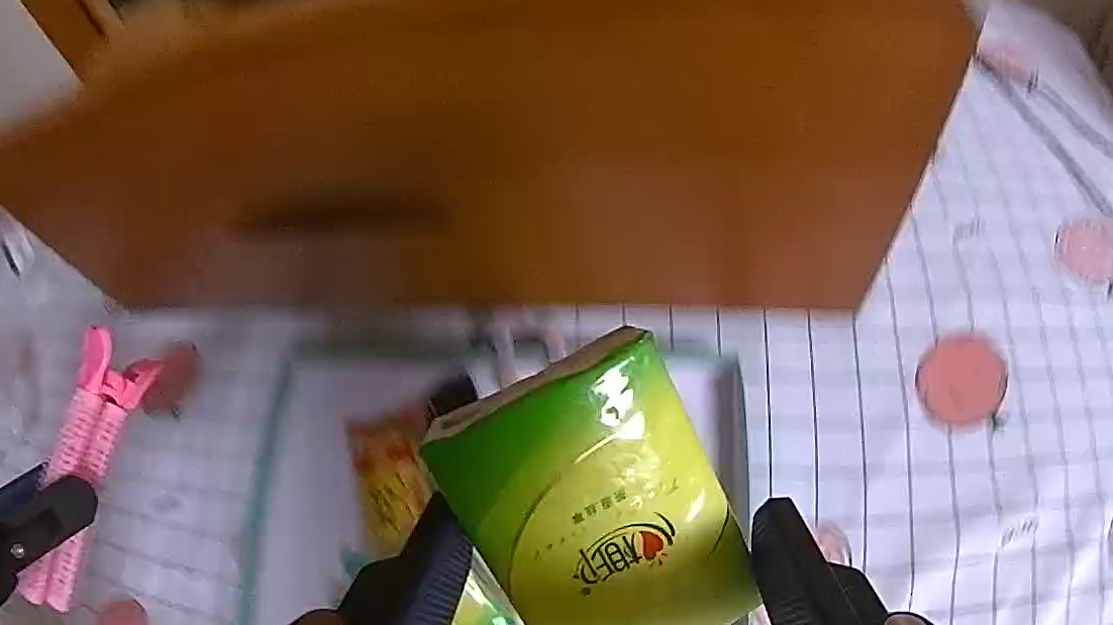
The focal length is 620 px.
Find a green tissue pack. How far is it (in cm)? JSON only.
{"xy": [595, 520], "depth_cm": 10.1}
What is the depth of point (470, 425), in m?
0.100
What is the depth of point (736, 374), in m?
0.348
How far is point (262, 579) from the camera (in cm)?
33.6
